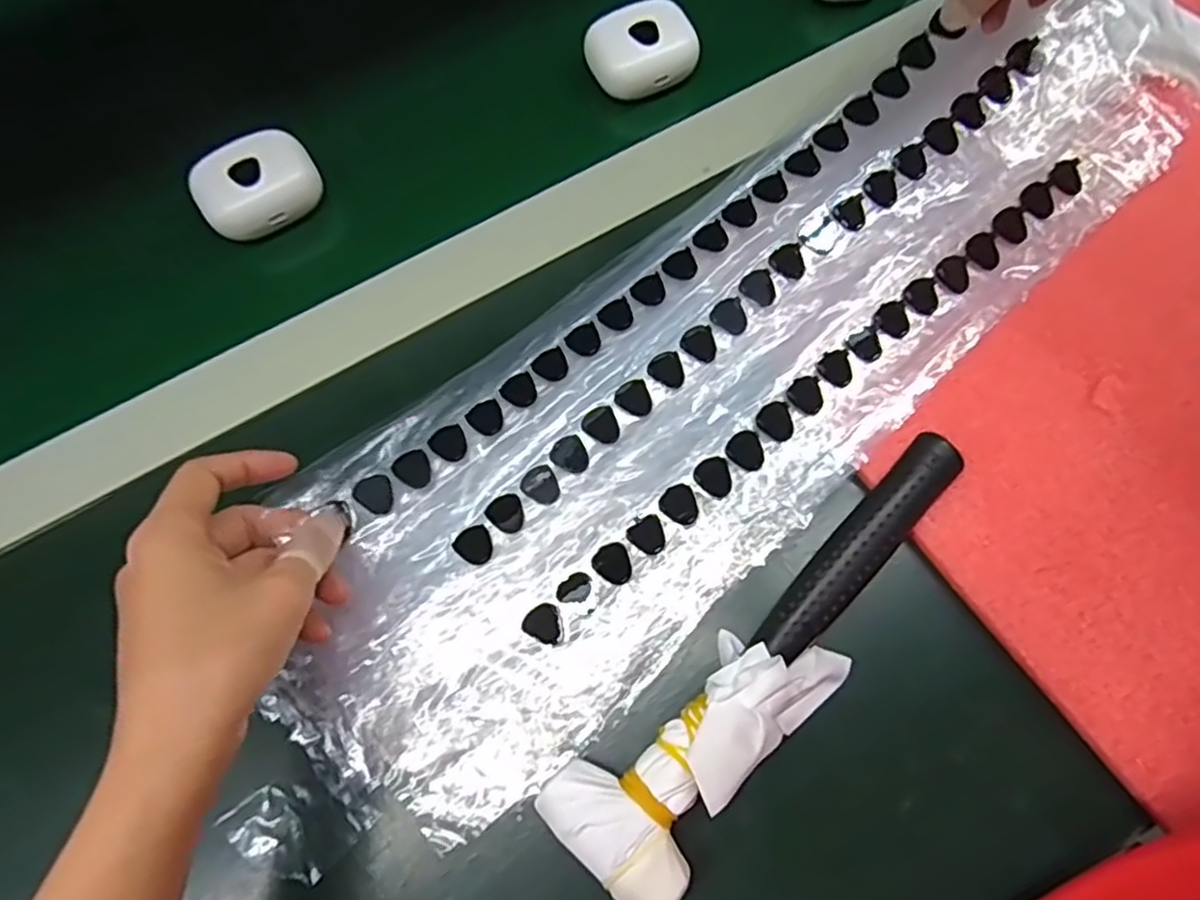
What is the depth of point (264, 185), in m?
0.350
